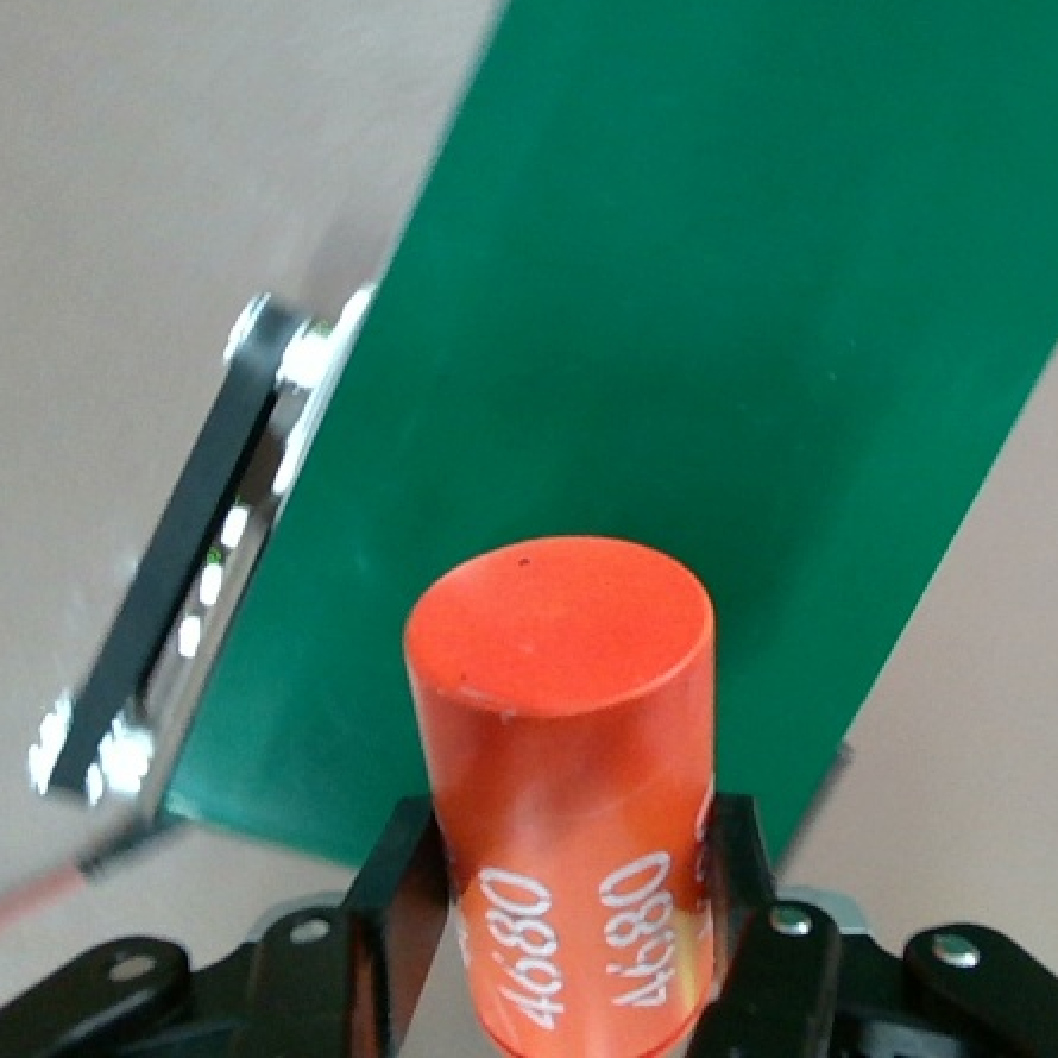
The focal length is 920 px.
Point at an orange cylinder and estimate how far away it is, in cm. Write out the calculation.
Position in the image: (557, 652)
Edges: (433, 797), (709, 797)
Span in the image = 709 − 433 = 276 px
True span ≈ 4.3 cm
Distance from the camera = focal length × true span / span in the image = 920 × 4.3 / 276 = 14.3 cm
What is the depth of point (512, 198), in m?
0.196
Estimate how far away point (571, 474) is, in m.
0.212
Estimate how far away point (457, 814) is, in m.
0.140
